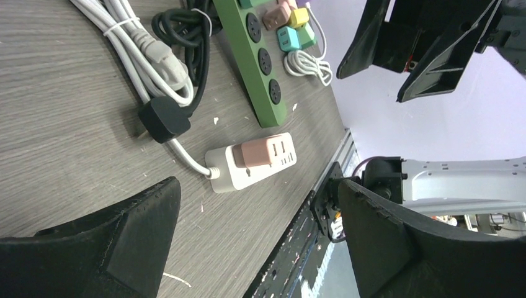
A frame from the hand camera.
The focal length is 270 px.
Prompt: To tap the plug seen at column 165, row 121 on the edge nearest to the gripper, which edge should the gripper aim for, left or right as seen by the camera?
Response: Right.

Prompt: A laser rangefinder at the camera fires one pulse that strikes both the plug and the green power strip seen at column 244, row 27. Does the reflection off the plug come back later?
Response: No.

Prompt: Supposing the image were spun a quarter turn four times, would the green power strip seen at column 244, row 27 lie to the right or left of the plug?
Response: Right.

Prompt: Does the green power strip seen at column 244, row 27 miss out on being the less distant of it and the plug from the lens?
Response: Yes.

